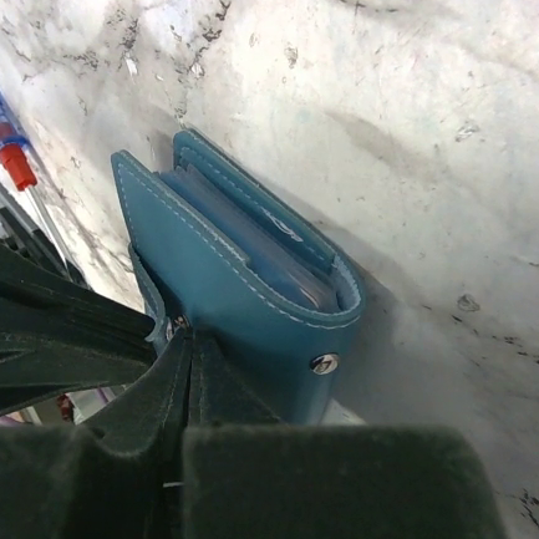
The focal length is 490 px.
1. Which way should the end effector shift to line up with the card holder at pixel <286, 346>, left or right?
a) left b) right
b
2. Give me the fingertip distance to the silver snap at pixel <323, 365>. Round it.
0.05 m
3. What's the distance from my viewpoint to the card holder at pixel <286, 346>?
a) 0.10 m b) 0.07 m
a
